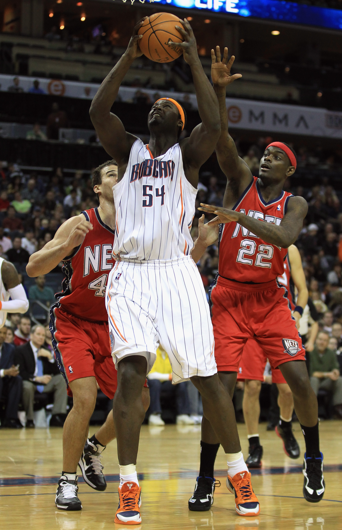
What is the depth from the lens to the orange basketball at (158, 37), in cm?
369.7
